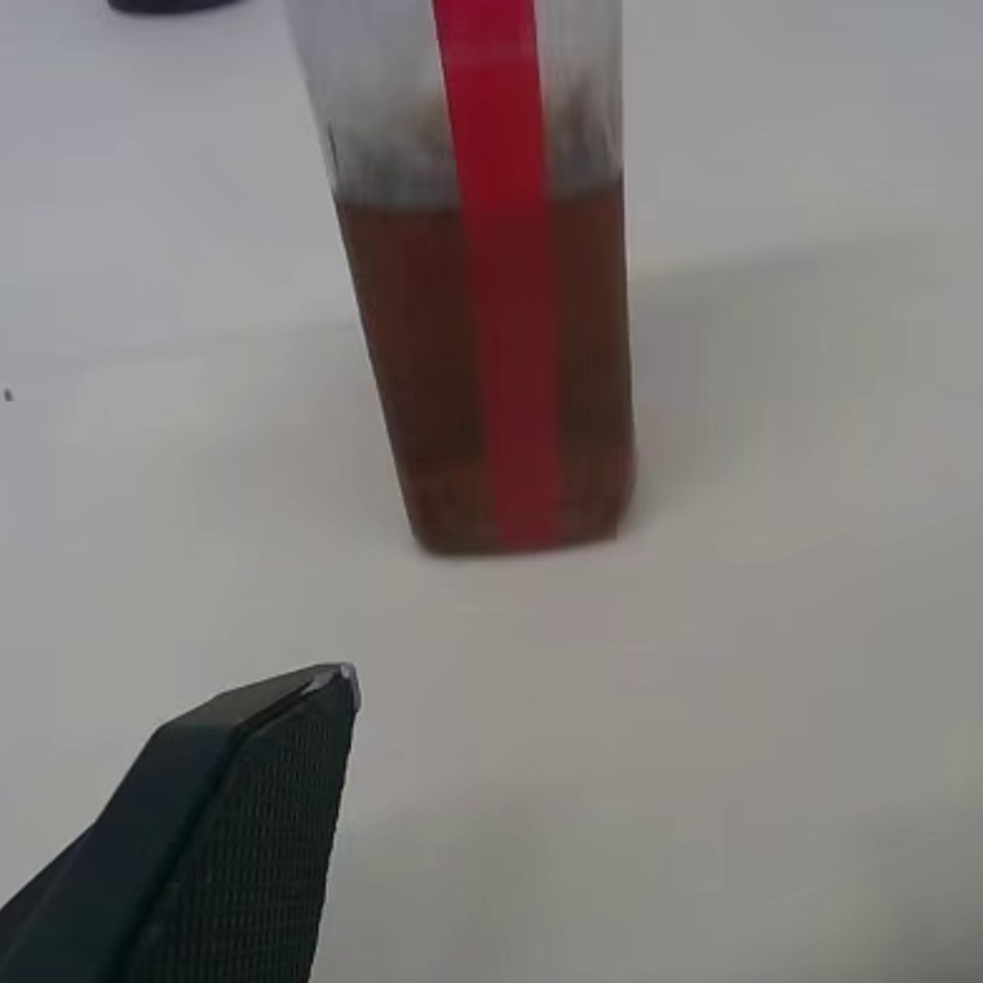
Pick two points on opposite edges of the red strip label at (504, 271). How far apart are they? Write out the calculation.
True size ≈ 1.3 cm
Endpoints: (468, 275), (553, 266)
Size in pixels = √((553 - 468)² + (275 - 266)²) = 85 px
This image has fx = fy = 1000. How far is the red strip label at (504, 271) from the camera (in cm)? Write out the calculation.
Depth = focal length · true size / size in pixels = 1000 · 1.3 / 85 = 15.3 cm
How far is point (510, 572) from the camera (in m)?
0.19
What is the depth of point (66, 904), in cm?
6.1
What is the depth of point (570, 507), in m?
0.18
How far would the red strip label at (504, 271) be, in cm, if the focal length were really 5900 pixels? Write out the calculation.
Depth = focal length · true size / size in pixels = 5900 · 1.3 / 85 = 90.2 cm
